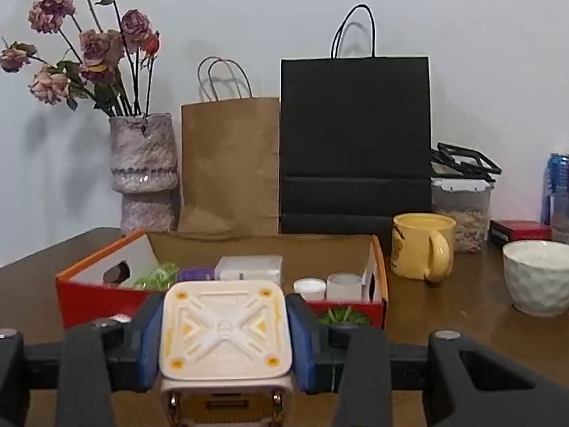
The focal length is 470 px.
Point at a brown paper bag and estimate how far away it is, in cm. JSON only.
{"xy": [228, 174], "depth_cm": 86.2}
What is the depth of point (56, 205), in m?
1.097
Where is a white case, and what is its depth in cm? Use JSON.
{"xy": [248, 268], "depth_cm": 58.7}
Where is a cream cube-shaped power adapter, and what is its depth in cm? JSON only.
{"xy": [226, 335], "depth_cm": 11.4}
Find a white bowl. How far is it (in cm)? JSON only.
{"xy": [546, 277], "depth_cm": 42.2}
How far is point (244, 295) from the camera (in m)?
0.127
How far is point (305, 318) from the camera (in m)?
0.115
